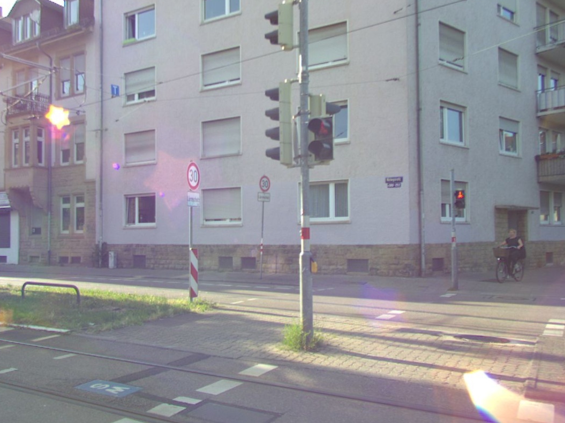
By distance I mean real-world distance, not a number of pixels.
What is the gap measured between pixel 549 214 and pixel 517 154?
3915 millimetres

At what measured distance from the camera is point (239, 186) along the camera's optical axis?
22.0 m

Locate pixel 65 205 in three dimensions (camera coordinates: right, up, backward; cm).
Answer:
(-1193, 35, -2802)

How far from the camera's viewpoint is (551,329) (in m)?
8.88

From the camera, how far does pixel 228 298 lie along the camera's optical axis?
43.7 ft

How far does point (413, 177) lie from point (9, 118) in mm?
22487

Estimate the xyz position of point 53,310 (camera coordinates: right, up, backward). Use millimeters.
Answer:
(-4502, -1898, -9994)

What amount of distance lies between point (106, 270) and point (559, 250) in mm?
21728

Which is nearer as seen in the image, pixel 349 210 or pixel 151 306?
pixel 151 306

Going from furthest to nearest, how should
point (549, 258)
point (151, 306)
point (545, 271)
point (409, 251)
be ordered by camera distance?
point (549, 258), point (545, 271), point (409, 251), point (151, 306)

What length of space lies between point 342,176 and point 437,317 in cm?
1048

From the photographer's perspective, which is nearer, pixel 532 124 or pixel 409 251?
pixel 409 251

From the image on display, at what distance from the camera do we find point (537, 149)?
26.5 metres

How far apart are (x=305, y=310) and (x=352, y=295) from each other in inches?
169

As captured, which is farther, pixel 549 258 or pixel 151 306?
pixel 549 258

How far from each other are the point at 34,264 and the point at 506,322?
981 inches

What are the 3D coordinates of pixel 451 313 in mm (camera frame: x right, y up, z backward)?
(3213, -1928, -10905)

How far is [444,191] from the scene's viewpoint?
20.8 metres

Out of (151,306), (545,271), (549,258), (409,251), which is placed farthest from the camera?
(549,258)

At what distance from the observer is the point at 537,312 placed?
11.3 metres

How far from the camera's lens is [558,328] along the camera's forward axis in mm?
9058

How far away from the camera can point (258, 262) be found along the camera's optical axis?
70.3 feet

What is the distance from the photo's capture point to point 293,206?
68.7 ft
